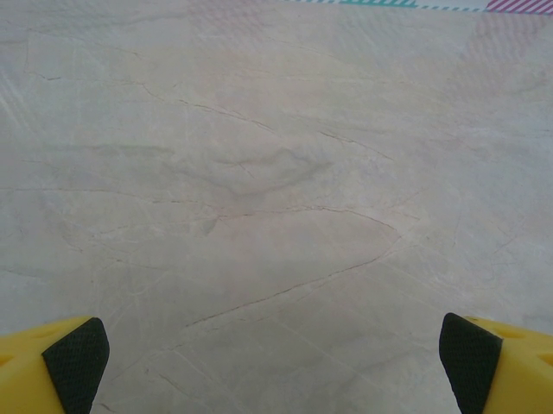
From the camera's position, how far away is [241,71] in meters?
0.27

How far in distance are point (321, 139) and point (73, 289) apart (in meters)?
0.17

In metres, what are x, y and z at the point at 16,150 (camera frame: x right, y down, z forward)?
(-0.153, -0.035, 0.201)

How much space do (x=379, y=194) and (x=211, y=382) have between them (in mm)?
134

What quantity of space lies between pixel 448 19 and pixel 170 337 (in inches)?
15.89

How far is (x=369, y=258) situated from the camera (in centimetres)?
17.3

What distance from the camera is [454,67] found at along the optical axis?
29.4cm

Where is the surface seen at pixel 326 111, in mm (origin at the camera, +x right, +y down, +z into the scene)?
(39, -70, 244)

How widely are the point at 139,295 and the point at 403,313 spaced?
0.399 feet

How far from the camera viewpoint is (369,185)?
0.20 metres

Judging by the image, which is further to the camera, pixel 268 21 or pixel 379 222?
pixel 268 21

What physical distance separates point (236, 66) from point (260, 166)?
11.2cm

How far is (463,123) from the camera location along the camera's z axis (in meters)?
0.25

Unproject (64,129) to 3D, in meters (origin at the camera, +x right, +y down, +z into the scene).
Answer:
(-0.132, -0.050, 0.215)

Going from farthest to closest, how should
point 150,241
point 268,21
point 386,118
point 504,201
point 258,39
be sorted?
1. point 268,21
2. point 258,39
3. point 386,118
4. point 504,201
5. point 150,241

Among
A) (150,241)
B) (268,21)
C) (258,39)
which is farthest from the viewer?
(268,21)

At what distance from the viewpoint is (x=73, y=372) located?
85mm

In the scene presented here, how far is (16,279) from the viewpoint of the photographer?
0.15m

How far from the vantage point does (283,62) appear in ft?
0.92

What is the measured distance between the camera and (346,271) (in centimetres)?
16.8

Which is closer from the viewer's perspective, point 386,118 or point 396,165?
point 396,165

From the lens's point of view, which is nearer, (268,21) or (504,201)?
(504,201)

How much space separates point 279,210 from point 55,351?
0.416ft
